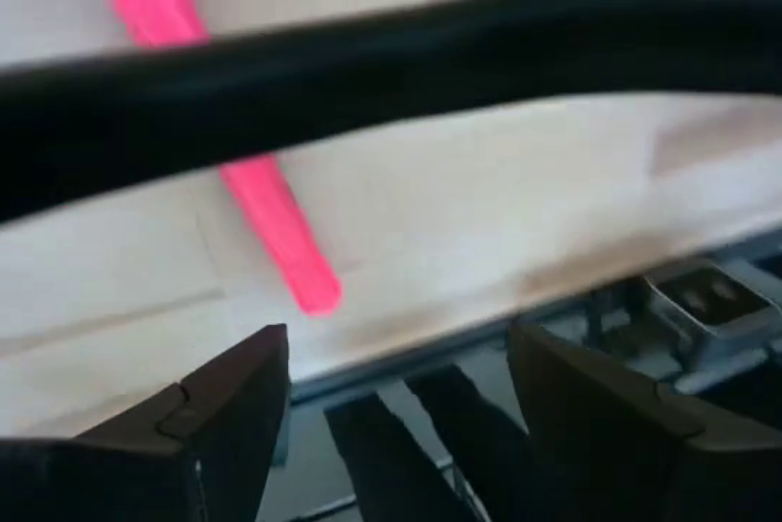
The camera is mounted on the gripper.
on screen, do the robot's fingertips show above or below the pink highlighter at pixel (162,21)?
In the photo, the robot's fingertips are below the pink highlighter at pixel (162,21).

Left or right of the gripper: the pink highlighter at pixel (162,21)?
Looks like left.

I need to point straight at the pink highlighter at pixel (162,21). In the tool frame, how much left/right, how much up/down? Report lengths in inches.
The gripper should go 3 inches to the left and 3 inches up.

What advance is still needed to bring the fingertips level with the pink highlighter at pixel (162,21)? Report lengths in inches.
About 2 inches.

